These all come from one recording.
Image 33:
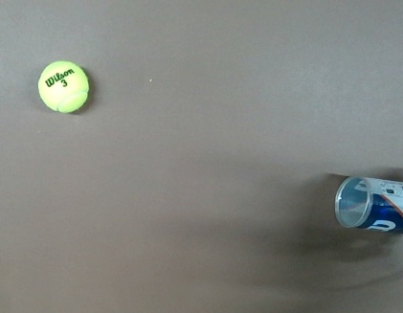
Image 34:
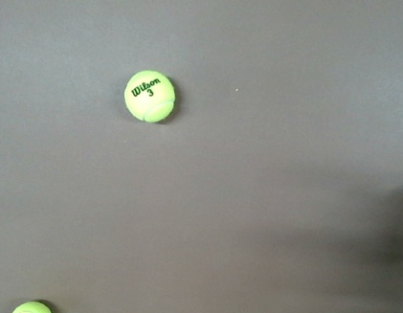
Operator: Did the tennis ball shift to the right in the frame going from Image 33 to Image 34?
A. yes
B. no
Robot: A
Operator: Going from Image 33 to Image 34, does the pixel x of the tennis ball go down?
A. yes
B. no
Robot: B
